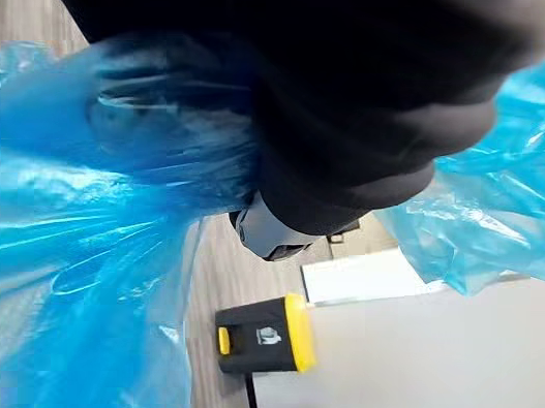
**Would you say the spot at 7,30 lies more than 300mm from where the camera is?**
Yes

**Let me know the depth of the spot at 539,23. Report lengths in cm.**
About 11.9cm

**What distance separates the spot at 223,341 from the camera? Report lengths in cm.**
About 136.0cm

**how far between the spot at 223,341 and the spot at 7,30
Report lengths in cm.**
About 128.4cm

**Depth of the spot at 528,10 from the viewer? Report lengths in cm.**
About 11.5cm

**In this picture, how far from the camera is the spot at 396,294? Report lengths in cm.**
About 151.4cm

